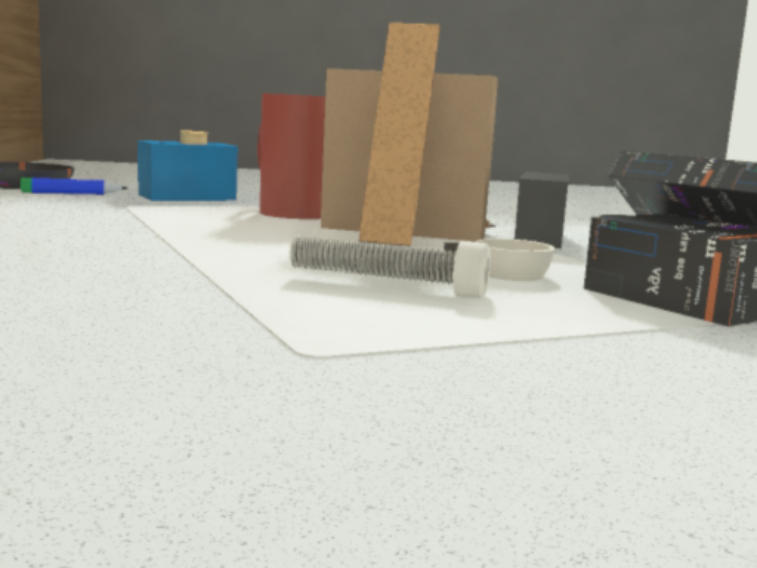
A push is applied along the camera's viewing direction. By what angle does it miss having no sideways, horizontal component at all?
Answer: 78 deg
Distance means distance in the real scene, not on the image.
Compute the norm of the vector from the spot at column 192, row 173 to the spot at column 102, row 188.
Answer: 9.8cm
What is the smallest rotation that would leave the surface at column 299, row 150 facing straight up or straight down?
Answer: 90 deg
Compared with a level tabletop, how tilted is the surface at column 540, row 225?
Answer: 90 deg
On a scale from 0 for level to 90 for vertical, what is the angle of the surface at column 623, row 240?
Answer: 90 deg
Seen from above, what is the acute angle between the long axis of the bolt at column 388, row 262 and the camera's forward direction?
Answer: 75 deg
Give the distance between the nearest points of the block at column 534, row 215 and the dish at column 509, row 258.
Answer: 10.9cm
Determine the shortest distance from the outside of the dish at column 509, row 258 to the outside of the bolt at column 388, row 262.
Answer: 4.0cm
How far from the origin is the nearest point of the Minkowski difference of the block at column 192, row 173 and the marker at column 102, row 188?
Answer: 1.1cm
